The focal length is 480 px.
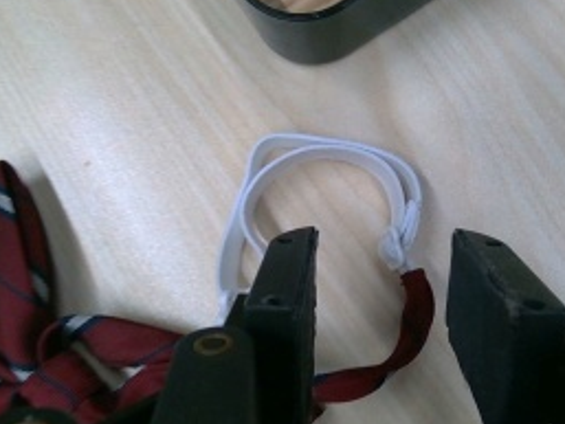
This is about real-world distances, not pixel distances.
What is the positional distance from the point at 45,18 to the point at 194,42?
0.05 metres

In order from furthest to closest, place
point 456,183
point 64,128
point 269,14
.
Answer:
1. point 64,128
2. point 456,183
3. point 269,14

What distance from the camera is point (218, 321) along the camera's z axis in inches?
5.65

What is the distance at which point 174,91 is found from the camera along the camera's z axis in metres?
0.15

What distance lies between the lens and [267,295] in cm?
7.5

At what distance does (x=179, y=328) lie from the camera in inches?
5.78

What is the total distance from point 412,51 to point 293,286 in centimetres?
9.8

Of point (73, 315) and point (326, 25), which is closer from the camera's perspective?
point (326, 25)

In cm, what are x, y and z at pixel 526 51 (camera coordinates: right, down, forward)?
(7.4, -4.9, 13.9)

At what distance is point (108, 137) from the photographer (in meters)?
0.16

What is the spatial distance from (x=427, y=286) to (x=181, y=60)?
0.10m

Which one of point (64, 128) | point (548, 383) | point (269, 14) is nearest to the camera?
point (548, 383)

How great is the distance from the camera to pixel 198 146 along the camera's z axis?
0.498 feet

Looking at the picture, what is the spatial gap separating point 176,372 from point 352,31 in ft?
0.33

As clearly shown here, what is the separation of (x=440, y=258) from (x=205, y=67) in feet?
0.31

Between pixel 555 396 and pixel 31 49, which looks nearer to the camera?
pixel 555 396

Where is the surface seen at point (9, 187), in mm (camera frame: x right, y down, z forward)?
(-78, -7, 147)

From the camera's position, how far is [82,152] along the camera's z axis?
0.16m

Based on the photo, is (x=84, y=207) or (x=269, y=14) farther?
(x=84, y=207)

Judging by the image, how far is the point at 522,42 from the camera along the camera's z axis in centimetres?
13.9

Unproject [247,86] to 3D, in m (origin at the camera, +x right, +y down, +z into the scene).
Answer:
(-0.010, -0.039, 0.151)

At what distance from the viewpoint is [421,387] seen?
0.13 metres

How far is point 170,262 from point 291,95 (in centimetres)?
6.3
